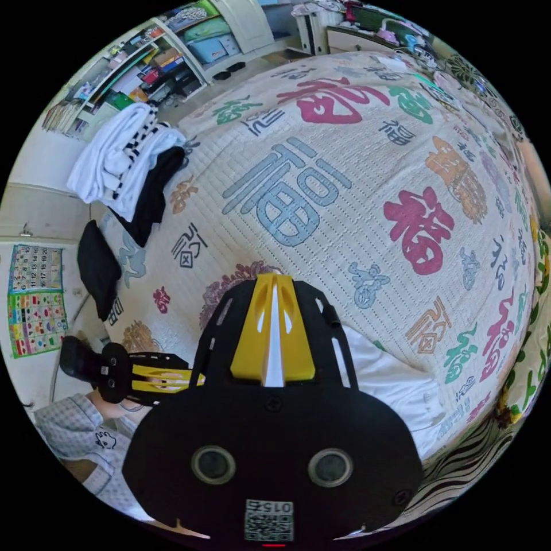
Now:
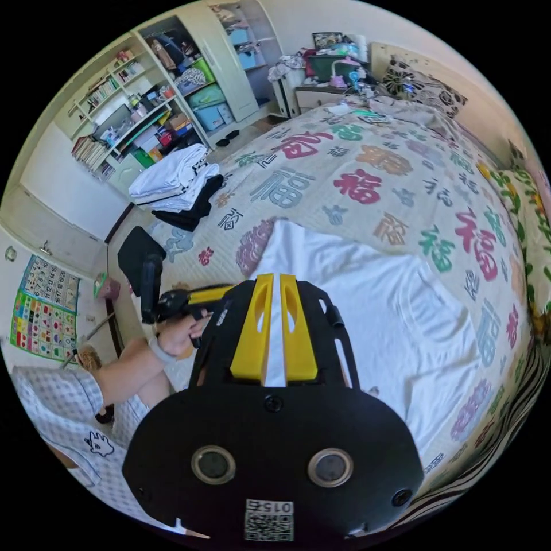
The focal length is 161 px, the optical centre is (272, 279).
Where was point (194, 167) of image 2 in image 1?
[132, 143]
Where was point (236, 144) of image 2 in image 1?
[238, 78]
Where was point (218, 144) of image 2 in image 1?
[216, 77]
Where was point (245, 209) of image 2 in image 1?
[212, 232]
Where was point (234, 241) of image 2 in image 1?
[195, 294]
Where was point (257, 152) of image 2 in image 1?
[253, 98]
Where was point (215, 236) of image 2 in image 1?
[169, 272]
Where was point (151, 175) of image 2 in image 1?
[79, 169]
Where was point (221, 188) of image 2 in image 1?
[181, 169]
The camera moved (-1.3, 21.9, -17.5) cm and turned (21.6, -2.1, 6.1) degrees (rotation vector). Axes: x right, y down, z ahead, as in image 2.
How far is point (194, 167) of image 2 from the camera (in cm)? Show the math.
Match in image 1: (132, 143)
Lens distortion: too large to triangulate
Depth by eye ≈ 40.8 cm
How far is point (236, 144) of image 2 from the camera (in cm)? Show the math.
Match in image 1: (238, 78)
Lens distortion: too large to triangulate
Depth by eye ≈ 152.2 cm
